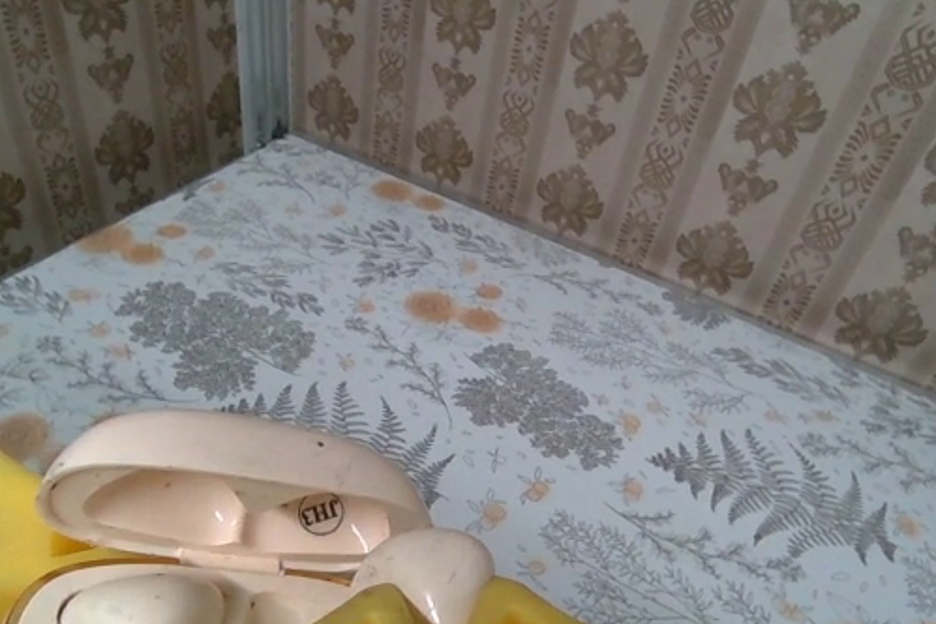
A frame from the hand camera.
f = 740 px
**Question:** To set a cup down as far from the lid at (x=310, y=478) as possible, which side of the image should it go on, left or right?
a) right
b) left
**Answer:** a

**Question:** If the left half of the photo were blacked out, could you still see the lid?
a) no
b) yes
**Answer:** a

